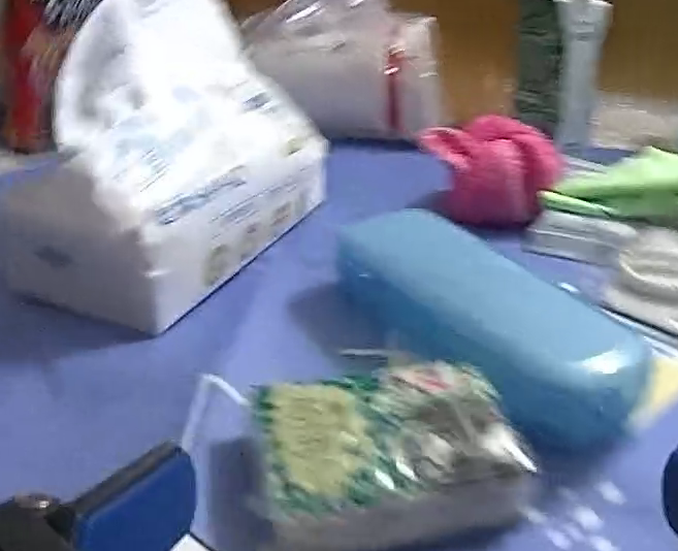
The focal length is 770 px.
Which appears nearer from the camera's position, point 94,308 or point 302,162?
point 94,308

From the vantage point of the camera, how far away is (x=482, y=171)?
0.38m

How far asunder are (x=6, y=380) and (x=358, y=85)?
0.31 metres

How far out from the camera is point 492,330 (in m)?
0.25

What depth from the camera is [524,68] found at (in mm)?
502

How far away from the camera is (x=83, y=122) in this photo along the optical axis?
0.920 feet

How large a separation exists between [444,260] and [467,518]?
0.11 metres

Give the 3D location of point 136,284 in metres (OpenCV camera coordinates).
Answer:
(-0.077, 0.003, 0.287)

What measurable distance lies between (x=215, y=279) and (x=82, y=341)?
62 mm

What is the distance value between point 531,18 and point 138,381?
1.188 feet

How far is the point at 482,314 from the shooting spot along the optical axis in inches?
10.22

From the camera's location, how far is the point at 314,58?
0.50 metres

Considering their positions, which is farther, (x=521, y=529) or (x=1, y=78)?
(x=1, y=78)

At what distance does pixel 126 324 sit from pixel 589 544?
0.19 meters

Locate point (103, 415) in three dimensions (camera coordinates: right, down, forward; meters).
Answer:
(-0.082, 0.048, 0.254)

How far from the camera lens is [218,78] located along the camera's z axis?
35.9cm

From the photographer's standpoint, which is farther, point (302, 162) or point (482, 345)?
point (302, 162)

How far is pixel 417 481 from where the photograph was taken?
0.671 feet

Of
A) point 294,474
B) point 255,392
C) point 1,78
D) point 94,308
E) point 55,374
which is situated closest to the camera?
point 294,474

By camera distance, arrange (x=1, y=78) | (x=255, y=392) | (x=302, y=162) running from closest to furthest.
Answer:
(x=255, y=392), (x=302, y=162), (x=1, y=78)

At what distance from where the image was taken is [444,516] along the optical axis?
205 mm

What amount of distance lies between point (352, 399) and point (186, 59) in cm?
19.3

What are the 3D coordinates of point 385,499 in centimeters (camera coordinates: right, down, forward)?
(1.2, 6.0, 19.9)
